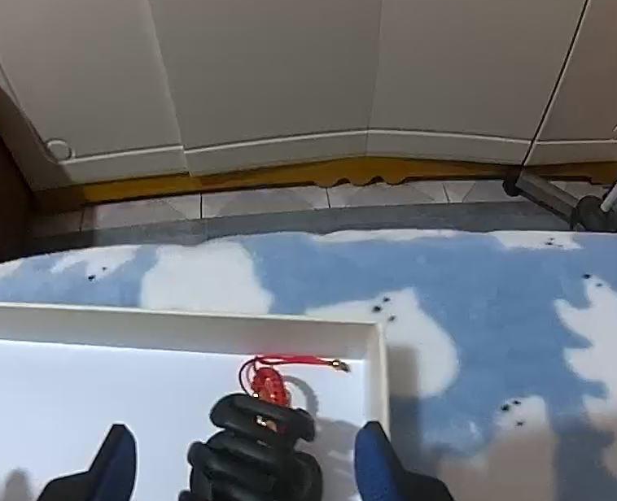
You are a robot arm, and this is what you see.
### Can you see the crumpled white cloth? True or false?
False.

### What's the camera's distance to the spot at (310, 437)? Round it. Reply in plain English.
About 14 cm from the camera.

### Tell me how far into the scene the blue blanket at (608, 385) sits, measured from the camera. Round it. Reply in plain English. It may not be in the frame, in which case answer N/A.
That's 19 cm.

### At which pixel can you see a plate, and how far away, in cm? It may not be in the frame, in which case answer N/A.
N/A

